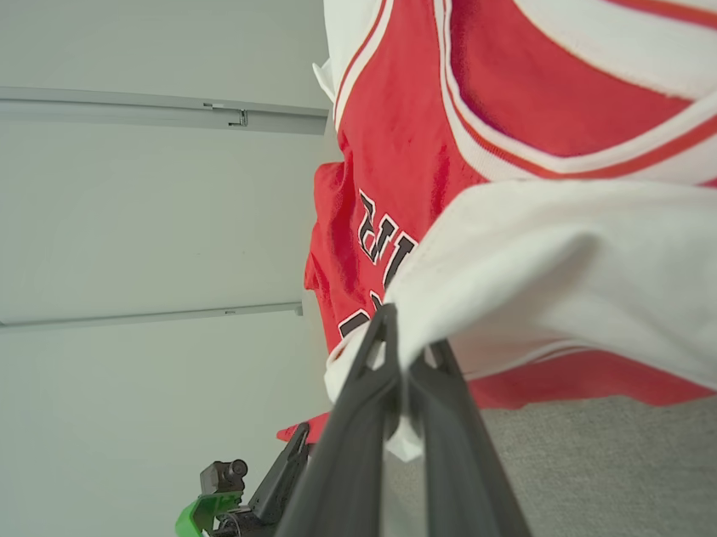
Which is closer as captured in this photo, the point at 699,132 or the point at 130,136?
the point at 699,132

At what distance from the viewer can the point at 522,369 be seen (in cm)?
13.4

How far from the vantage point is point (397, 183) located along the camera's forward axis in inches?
8.21

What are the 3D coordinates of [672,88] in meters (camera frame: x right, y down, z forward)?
(0.073, -0.042, 0.092)

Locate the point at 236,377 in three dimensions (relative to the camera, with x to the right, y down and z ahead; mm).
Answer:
(-398, 359, 1395)

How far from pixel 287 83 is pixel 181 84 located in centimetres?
17.5

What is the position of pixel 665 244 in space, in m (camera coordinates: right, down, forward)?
(0.066, -0.005, 0.085)

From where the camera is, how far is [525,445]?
0.17 m

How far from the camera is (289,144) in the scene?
2.913 feet

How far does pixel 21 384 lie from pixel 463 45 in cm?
148.8

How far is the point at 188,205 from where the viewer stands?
985 mm

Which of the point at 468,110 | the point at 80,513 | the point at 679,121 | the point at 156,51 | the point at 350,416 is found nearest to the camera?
the point at 350,416

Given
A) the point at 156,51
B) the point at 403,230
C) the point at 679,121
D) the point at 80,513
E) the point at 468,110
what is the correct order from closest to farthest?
the point at 679,121 < the point at 468,110 < the point at 403,230 < the point at 156,51 < the point at 80,513

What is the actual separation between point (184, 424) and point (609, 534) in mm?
1344

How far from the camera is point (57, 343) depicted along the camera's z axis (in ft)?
4.17

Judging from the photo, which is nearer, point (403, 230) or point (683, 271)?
point (683, 271)

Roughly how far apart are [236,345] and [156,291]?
0.31 meters

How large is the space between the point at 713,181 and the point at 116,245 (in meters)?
1.17

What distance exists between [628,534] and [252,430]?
4.418 feet

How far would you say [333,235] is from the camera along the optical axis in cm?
30.0

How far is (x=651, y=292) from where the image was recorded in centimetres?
9.0

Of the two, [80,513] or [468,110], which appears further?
[80,513]

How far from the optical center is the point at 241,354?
1434 millimetres
